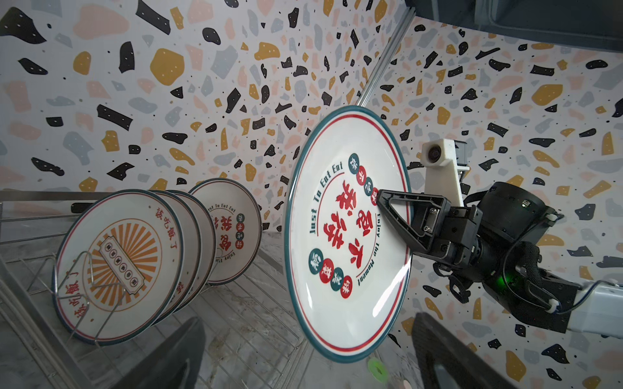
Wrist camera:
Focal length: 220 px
Tell me the distance from the viewpoint to the sunburst plate seen at <124, 266>. The camera is 28.1 centimeters from the sunburst plate seen at <124, 266>.
quick q: the surface at <352, 244> under 29 centimeters from the cam? Answer yes or no. yes
Measure the surface at <126, 301> to the sunburst plate seen at <124, 266>, straight line. I'd say 4.1 centimeters.
Of the two, the surface at <126, 301> and the surface at <198, 150>, which is closest to the camera? The surface at <126, 301>, it seems.
distance camera the surface at <499, 54> Its depth is about 70.0 centimeters.
Which is the more distant of the surface at <299, 246> and the surface at <325, 195>? Looks like the surface at <325, 195>.
